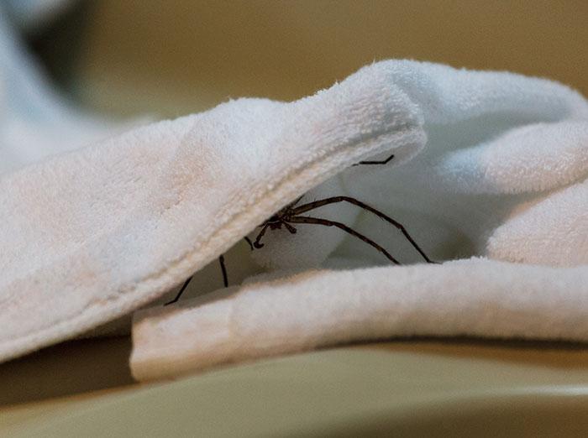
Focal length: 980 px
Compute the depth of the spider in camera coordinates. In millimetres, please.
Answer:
Somewhere near 298 millimeters.
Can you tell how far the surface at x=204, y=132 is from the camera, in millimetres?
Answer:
Maybe 294 millimeters.
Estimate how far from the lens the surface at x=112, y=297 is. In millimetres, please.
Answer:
I'd estimate 276 millimeters.
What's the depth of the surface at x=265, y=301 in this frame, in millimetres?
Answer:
I'd say 267 millimeters.
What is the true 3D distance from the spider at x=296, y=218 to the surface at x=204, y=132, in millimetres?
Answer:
About 38 millimeters, straight-line.
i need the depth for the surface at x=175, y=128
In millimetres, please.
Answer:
Roughly 320 millimeters.
